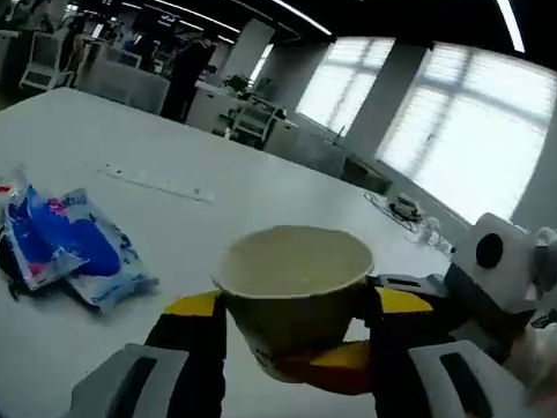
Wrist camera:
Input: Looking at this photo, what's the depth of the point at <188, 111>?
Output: 2.82 m.
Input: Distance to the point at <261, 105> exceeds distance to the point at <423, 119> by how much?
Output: 1.00 m.
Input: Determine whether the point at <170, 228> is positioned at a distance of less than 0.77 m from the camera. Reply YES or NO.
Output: YES.
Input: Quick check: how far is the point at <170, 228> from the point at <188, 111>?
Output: 2.89 m.
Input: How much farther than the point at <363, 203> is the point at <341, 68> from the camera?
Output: 2.40 m.
